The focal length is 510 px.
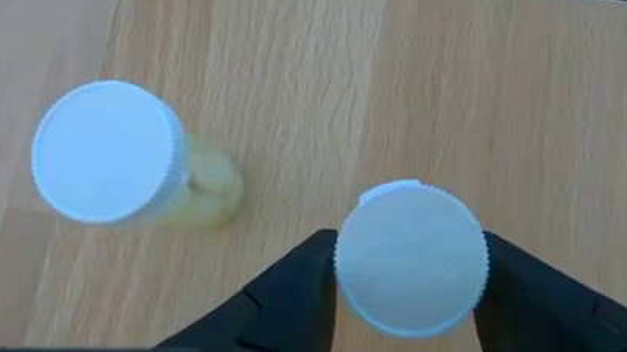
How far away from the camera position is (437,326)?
8.0 centimetres

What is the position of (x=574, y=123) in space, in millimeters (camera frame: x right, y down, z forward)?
(80, -16, 148)

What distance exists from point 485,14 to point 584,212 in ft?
0.23

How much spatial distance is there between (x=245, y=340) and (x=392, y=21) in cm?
12.4

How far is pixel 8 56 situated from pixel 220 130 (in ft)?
0.41

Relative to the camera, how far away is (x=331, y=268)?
0.290 feet

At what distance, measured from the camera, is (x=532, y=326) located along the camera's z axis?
7.1 centimetres

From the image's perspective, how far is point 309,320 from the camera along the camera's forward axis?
0.07 m

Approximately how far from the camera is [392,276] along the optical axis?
3.23 inches

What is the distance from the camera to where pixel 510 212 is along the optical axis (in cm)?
14.6

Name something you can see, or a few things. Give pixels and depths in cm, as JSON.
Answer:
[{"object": "white-capped yellow bottle", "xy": [409, 259], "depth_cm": 8.2}]

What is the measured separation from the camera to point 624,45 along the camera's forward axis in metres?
0.15

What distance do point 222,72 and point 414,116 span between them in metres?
0.06

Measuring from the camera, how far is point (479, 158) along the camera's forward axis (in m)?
0.15

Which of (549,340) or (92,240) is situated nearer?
(549,340)

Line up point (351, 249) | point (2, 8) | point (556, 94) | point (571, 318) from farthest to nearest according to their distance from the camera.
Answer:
point (2, 8)
point (556, 94)
point (351, 249)
point (571, 318)

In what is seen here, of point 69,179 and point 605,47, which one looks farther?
point 605,47

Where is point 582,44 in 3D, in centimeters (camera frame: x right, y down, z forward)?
(8.5, -4.2, 15.1)
